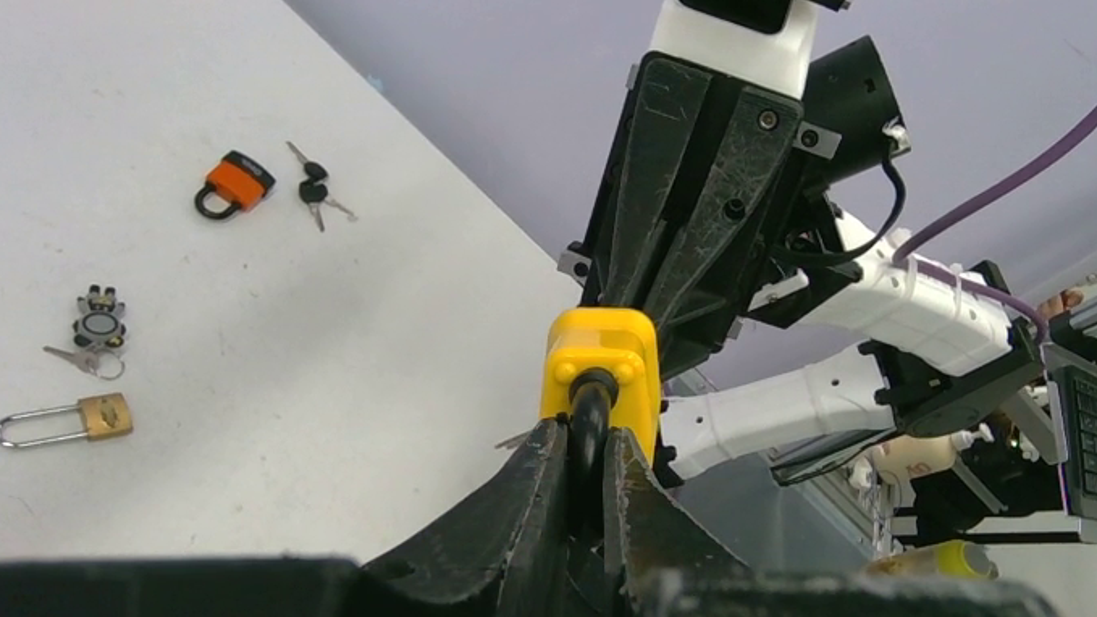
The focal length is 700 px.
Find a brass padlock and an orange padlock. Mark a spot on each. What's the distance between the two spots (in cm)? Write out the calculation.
Brass padlock: pixel (104, 409), depth ≈ 48.9 cm
Orange padlock: pixel (241, 180), depth ≈ 63.3 cm
Offset in the image plane ≈ 20.0 cm
Depth offset = 63.3 − 48.9 = 14.4 cm
Distance = √(offset in the image plane² + depth offset²) = √(20.0² + 14.4²) = 24.6 cm
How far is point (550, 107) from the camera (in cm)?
82.4
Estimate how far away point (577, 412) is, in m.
0.14
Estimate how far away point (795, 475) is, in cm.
96.4
